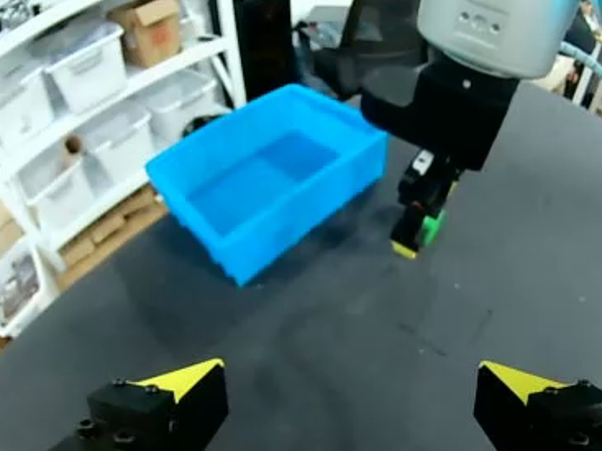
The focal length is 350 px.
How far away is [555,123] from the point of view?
491 millimetres

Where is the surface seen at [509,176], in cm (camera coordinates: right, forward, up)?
(27.8, 40.3, 7.0)

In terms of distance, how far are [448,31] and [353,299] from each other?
233 mm

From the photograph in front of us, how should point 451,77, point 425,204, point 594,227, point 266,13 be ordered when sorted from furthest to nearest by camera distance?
point 266,13
point 594,227
point 425,204
point 451,77

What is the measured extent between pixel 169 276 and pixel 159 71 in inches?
45.32

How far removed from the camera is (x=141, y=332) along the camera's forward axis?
11.89 inches

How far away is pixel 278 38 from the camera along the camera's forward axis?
62.45 inches

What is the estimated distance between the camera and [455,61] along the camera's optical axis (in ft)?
0.610

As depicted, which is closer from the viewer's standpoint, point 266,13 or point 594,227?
point 594,227

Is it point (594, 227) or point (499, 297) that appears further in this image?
point (594, 227)

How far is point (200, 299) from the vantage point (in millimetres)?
321

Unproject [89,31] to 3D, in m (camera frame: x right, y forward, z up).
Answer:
(-0.863, 1.019, 0.754)

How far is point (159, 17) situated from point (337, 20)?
41.50 inches

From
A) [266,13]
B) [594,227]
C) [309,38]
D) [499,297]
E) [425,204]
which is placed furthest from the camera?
[266,13]

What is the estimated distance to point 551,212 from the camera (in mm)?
355

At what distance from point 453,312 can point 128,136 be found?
1.367 m

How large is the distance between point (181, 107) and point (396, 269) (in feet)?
4.372

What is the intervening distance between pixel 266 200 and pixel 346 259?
0.123 meters

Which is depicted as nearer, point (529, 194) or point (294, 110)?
point (529, 194)

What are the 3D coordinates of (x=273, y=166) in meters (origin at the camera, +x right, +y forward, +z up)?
(-0.036, 0.438, 0.075)

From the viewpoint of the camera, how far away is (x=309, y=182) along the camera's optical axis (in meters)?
0.311

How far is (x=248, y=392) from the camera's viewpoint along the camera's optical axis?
0.259m

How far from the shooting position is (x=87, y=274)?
0.355 m
